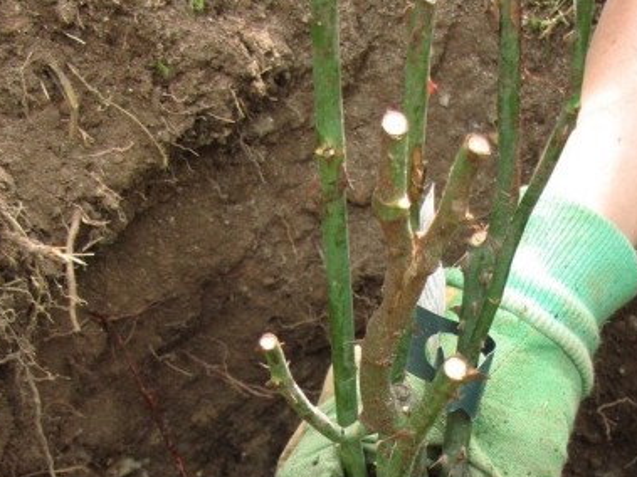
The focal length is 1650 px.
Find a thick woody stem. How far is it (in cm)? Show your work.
Pixel: (409, 293)
Edge pixels: (365, 424), (473, 135)
Apparent size = √((473 - 365)² + (424 - 135)²) = 309 px
True size ≈ 10.4 cm
Depth = focal length × true size / apparent size = 1650 × 10.4 / 309 = 55.5 cm
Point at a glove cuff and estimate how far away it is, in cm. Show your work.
Pixel: (572, 277)
Edge pixels: (567, 200), (584, 392)
Apparent size = √((584 - 567)² + (392 - 200)²) = 193 px
True size ≈ 8.8 cm
Depth = focal length × true size / apparent size = 1650 × 8.8 / 193 = 75.2 cm
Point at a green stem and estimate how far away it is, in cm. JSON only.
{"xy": [491, 242], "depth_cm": 63.8}
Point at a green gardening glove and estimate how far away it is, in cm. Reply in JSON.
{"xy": [511, 407], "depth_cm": 74.1}
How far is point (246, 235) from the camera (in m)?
0.845
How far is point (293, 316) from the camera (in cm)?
87.6
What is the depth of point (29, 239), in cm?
74.7
